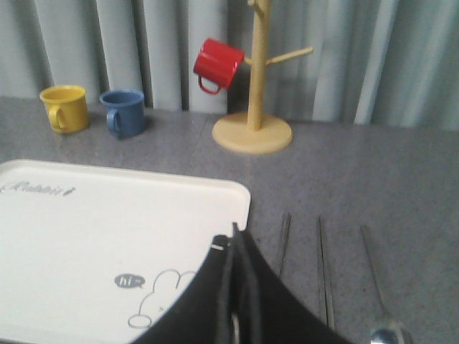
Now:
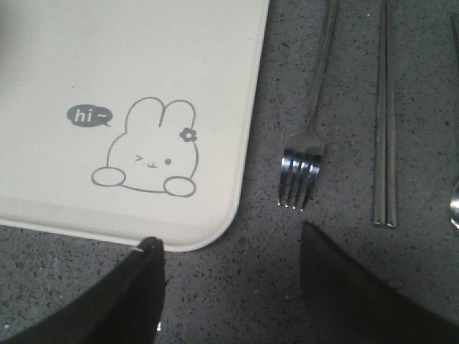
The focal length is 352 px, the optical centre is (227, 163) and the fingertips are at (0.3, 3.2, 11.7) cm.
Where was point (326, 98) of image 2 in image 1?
[286, 272]
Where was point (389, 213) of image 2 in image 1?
out of view
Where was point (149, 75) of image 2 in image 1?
[171, 255]
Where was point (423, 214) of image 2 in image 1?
out of view
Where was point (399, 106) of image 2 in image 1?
[333, 278]
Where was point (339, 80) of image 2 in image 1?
[293, 261]
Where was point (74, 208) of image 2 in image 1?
[114, 343]
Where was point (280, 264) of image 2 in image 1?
out of view
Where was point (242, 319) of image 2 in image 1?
out of view
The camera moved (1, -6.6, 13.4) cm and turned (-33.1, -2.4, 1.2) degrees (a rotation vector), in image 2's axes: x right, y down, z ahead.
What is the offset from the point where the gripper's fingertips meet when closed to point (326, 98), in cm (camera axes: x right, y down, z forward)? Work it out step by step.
In image 1: (286, 272)
Lens distortion: small
Without the rotation = (286, 272) rotated by (33.1, 2.4, -1.2) degrees = (301, 61)
Parallax in y = 61 - 98 = -37 px
Pixels from centre = 61 - 163 = -102 px
Depth = (focal length · move down - pixels from centre · move ahead) / parallax = (352 · (-6.6) - (-102) · 13.4) / (-37) = (-2323.2 - (-1366.8)) / (-37) = -956.4 / (-37) = 25.8 cm
Right of the camera = (x - centre x) · depth / focal length = (326 - 227) · 25.8 / 352 = 7.3 cm
Down from the camera = (y - centre y) · depth / focal length = (98 - 163) · 25.8 / 352 = -4.8 cm
Offset = (right, down, depth) - fingertips = (7.3, -4.8, 25.8) - (0.3, 3.2, 11.7) = (7.0, -8.0, 14.1) cm
Between the fingers? no
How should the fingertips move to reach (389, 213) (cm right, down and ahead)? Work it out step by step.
In image 1: out of view, so can't triangulate
Depth ≈ 21.4 cm
Right of the camera = (x - centre x) · depth / focal length = (389 - 227) · 21.4 / 352 = 9.8 cm
Down from the camera = (y - centre y) · depth / focal length = (213 - 163) · 21.4 / 352 = 3.0 cm
Offset = (right, down, depth) - fingertips = (9.8, 3.0, 21.4) - (0.3, 3.2, 11.7) = (9.5, -0.2, 9.7) cm
Between the fingers? no
